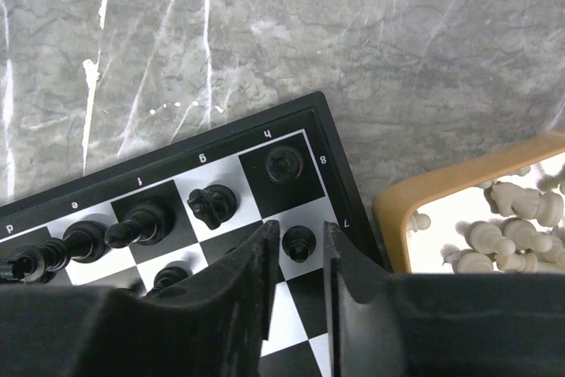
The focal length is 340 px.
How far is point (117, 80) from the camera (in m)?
0.169
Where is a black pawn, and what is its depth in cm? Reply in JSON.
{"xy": [299, 243], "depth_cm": 15.7}
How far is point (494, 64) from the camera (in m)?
0.174
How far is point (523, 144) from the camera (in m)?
0.166
